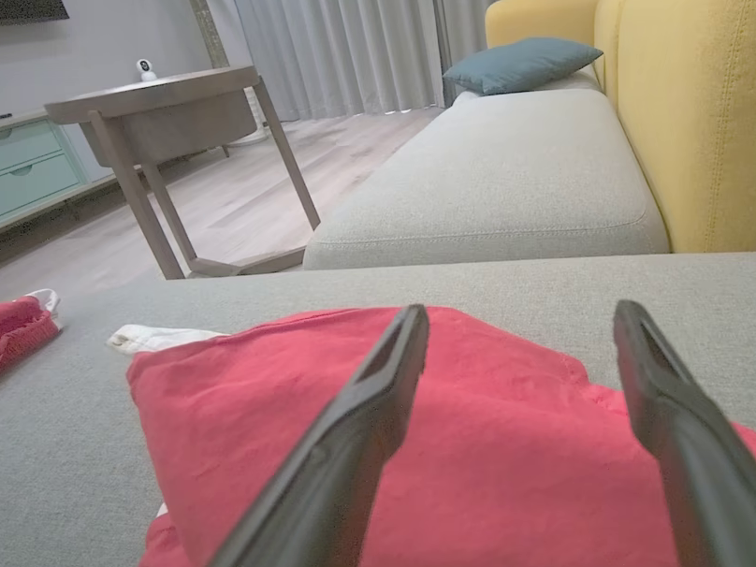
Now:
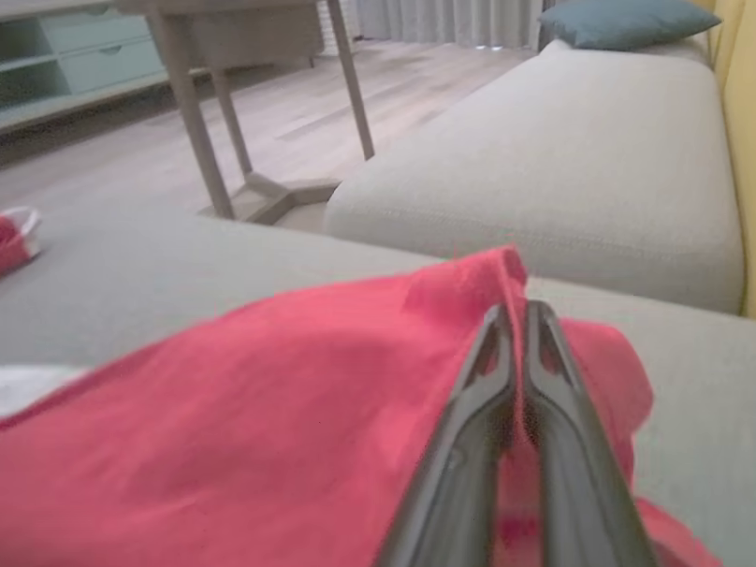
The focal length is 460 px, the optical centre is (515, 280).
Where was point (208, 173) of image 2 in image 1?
[163, 261]
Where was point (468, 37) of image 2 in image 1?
[376, 106]
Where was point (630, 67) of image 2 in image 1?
[536, 102]
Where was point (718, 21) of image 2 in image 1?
[599, 53]
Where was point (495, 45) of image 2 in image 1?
[403, 109]
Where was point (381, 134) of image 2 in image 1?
[318, 202]
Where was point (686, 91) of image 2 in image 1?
[586, 111]
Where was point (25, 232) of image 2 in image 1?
[50, 310]
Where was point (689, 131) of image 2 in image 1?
[598, 140]
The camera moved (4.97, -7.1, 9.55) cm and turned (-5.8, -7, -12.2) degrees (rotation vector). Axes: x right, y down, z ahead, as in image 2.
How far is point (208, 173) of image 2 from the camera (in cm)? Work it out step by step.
Same point in image 1: (163, 261)
Lens distortion: small
Corrected for the turn = (163, 261) rotated by (5.8, 7, 12.2) degrees = (255, 154)
Disparity in x = 255 − 208 = 47 px
Pixels from centre = 255 − 515 = -260 px
Depth = (focal length × move right − pixels from centre × move ahead) / disparity = (460 × 4.97 − (-260) × 9.55) / 47 = (2286.2 − (-2483)) / 47 = 4769.2 / 47 = 101.5 cm
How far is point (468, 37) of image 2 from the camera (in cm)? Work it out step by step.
Same point in image 1: (376, 106)
Lens distortion: small
Corrected for the turn = (376, 106) rotated by (5.8, 7, 12.2) degrees = (475, 35)
Disparity in x = 475 − 468 = 7 px, too small to triangulate
Depth ≈ 363.8 cm
